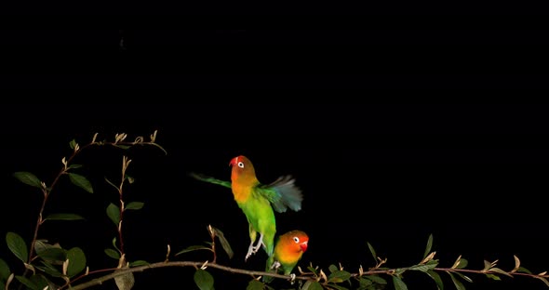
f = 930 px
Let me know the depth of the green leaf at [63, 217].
118.9 centimeters or so.
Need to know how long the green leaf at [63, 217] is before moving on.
Probably 5.0 centimeters.
